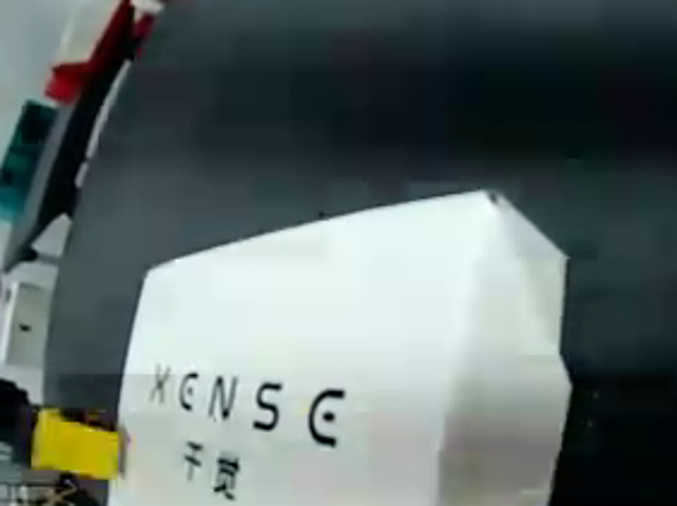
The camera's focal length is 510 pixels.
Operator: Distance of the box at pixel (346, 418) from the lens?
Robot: I'd say 11.3 centimetres.
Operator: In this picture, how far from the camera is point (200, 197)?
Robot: Its depth is about 33.3 centimetres.
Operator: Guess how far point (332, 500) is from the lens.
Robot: 10.8 centimetres from the camera.
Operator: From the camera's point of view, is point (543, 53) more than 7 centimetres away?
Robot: Yes.
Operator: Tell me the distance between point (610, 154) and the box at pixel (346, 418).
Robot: Around 10.9 centimetres, point to point.
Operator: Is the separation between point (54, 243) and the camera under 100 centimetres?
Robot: No.
